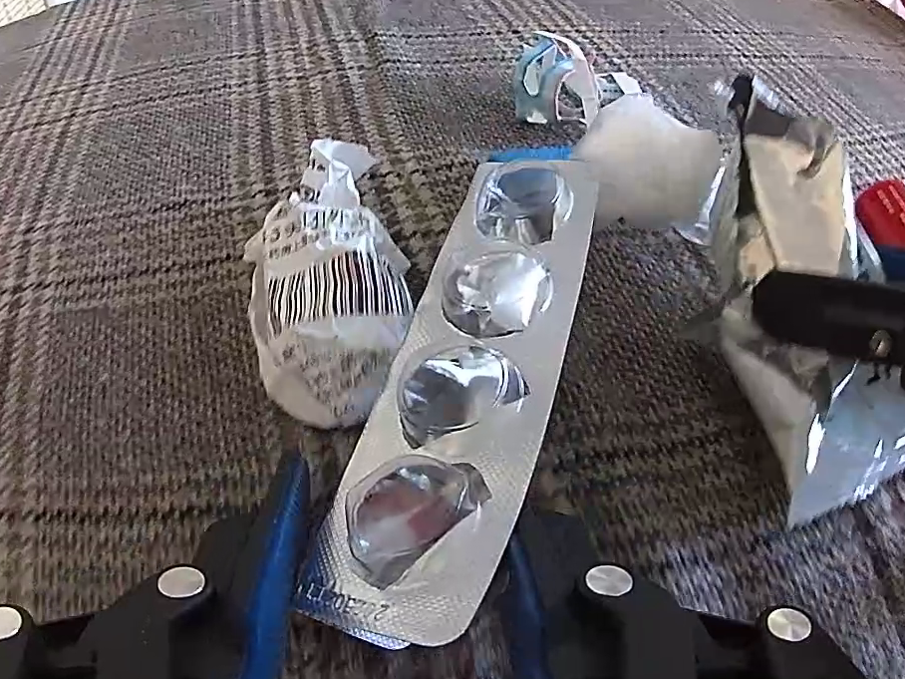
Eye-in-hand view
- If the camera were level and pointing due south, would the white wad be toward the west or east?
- west
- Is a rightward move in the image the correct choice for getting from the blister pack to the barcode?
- no
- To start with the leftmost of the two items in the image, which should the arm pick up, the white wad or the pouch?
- the white wad
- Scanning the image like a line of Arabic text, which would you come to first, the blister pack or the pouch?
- the pouch
